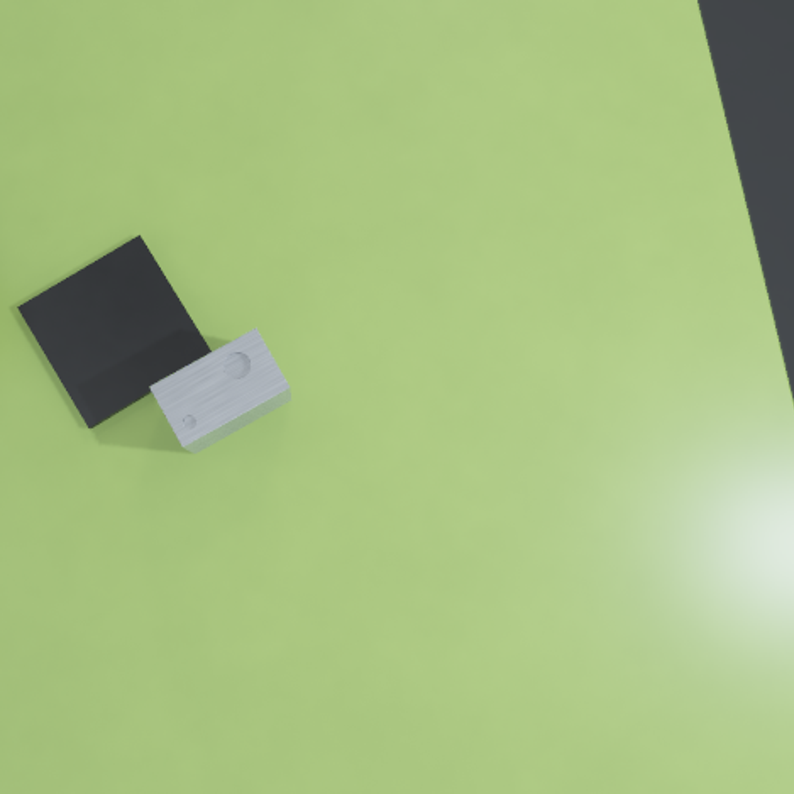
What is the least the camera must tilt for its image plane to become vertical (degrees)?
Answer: roughly 81°
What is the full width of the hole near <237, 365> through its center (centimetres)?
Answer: roughly 1.7 centimeters
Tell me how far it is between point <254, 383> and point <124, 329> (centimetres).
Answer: roughly 11.6 centimeters
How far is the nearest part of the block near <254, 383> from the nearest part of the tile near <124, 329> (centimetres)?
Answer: roughly 0.9 centimeters
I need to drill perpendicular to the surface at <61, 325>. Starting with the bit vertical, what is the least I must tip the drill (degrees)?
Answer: roughly 0°
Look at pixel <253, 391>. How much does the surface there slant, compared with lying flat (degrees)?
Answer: roughly 0°
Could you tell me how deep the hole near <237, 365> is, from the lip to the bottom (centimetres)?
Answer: roughly 0.5 centimeters
